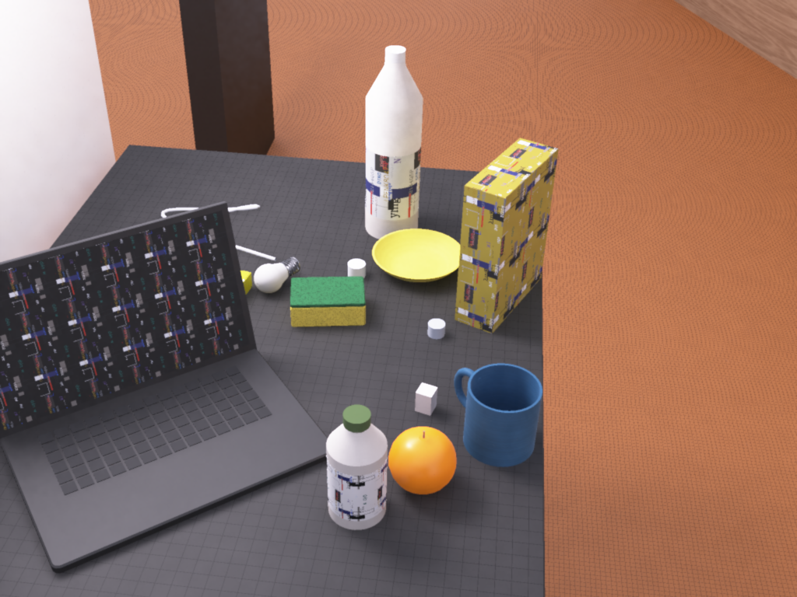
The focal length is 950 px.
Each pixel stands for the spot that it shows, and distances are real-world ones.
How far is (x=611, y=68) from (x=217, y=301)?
11.674ft

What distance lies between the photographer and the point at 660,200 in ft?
11.267

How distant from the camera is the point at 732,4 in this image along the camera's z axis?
15.582ft

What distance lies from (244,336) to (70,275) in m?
0.250

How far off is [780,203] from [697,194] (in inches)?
11.47

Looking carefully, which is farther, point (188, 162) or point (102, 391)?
point (188, 162)

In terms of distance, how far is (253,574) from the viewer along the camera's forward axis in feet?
3.344

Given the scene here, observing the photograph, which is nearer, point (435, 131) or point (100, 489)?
point (100, 489)

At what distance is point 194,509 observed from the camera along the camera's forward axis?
42.34 inches

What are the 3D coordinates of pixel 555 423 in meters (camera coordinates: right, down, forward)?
(0.409, 0.325, 2.473)

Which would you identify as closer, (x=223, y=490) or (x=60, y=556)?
(x=60, y=556)

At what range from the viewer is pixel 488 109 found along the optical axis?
4.024 meters

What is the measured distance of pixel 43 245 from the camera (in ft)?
5.196

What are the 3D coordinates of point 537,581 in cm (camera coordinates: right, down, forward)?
(14.9, 30.5, 102.0)

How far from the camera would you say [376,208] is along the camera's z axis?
1.537 m

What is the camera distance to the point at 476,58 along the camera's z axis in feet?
14.710

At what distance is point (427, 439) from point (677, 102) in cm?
342.2

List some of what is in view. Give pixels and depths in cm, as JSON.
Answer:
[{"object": "box", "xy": [504, 233], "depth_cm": 127.6}, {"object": "bowl", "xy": [417, 255], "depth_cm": 152.4}]
